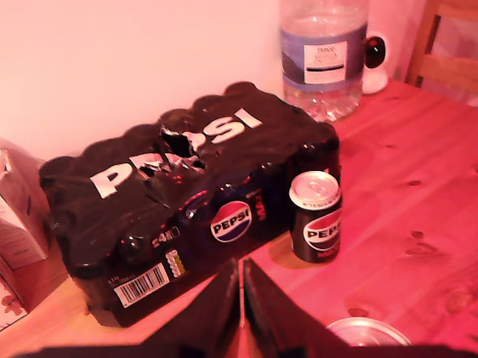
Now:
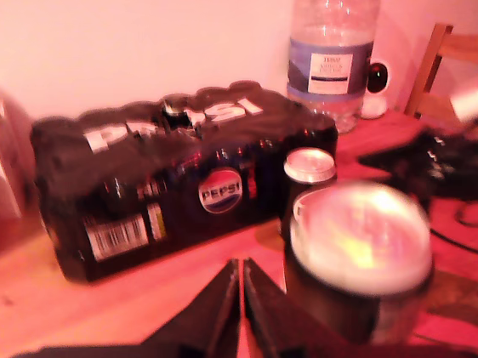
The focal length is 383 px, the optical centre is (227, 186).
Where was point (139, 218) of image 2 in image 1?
[159, 263]
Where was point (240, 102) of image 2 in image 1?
[237, 114]
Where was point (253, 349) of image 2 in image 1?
on the gripper
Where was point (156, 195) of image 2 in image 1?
[170, 240]
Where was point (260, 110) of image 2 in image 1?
[259, 122]
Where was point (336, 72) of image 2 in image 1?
[331, 61]
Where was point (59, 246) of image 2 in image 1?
[89, 300]
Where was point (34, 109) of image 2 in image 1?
[38, 151]
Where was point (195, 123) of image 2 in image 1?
[196, 148]
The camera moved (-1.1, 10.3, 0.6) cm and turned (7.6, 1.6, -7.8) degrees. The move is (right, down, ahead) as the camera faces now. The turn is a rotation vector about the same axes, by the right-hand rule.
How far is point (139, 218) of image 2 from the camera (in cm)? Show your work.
In image 1: (159, 263)
Lens distortion: small
With the camera's turn undone = (159, 263) rotated by (-7.6, -1.6, 7.8) degrees = (132, 307)
Parallax in y = 307 - 218 = 89 px
Pixels from centre = 307 - 186 = 121 px
Depth = (focal length × move down - pixels from centre × move ahead) / parallax = (383 × 10.3 - 121 × 0.6) / 89 = (3944.9 - 72.6) / 89 = 3872.3 / 89 = 43.5 cm
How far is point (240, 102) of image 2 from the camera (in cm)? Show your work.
In image 1: (237, 114)
Lens distortion: small
With the camera's turn undone = (237, 114) rotated by (-7.6, -1.6, 7.8) degrees = (232, 167)
Parallax in y = 167 - 102 = 65 px
Pixels from centre = 167 - 186 = -19 px
Depth = (focal length × move down - pixels from centre × move ahead) / parallax = (383 × 10.3 - (-19) × 0.6) / 65 = (3944.9 - (-11.4)) / 65 = 3956.3 / 65 = 60.9 cm
